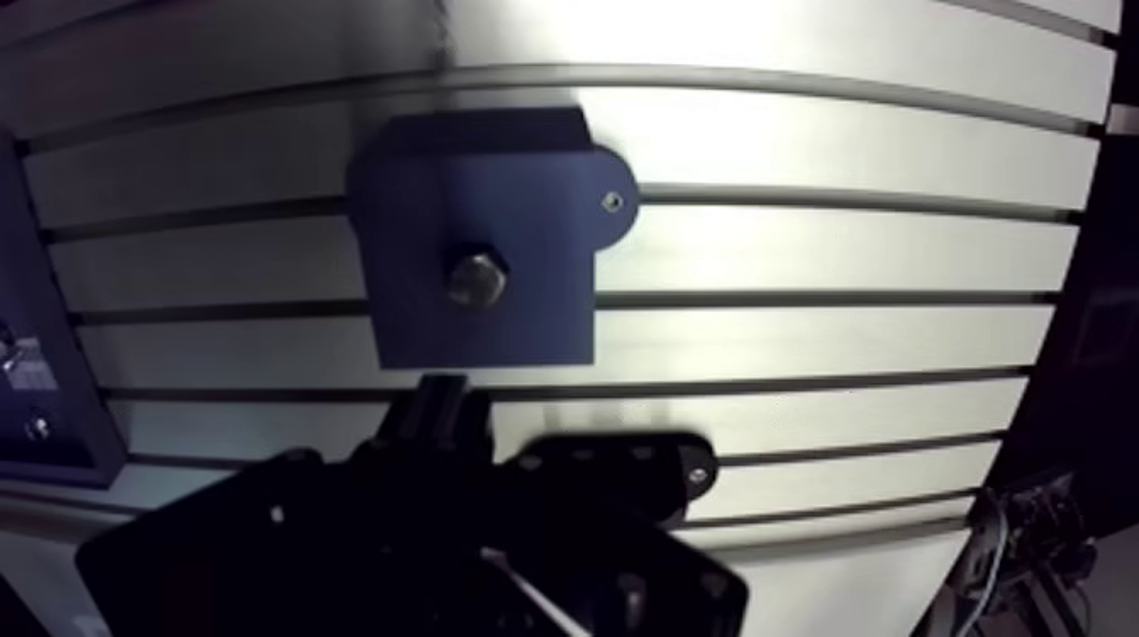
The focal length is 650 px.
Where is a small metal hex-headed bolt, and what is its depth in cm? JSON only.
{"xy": [477, 280], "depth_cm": 19.3}
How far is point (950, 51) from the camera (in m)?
0.226
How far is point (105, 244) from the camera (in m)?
0.263
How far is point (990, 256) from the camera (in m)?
0.278
